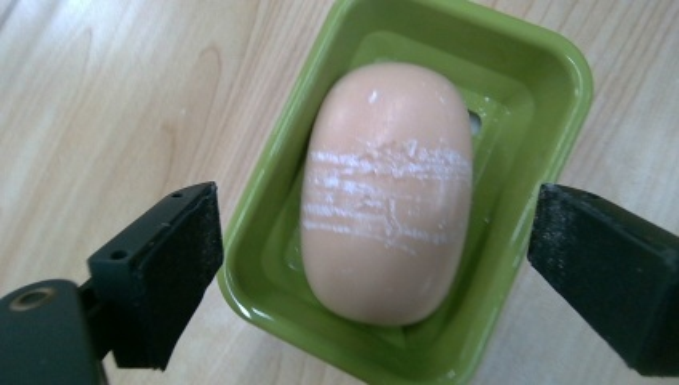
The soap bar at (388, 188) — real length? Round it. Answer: Somewhere around 9 centimetres.
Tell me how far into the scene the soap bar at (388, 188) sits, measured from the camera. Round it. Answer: Looks like 11 centimetres.
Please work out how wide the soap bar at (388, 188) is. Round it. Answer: It measures about 6 centimetres.
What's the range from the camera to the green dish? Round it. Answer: Somewhere near 13 centimetres.
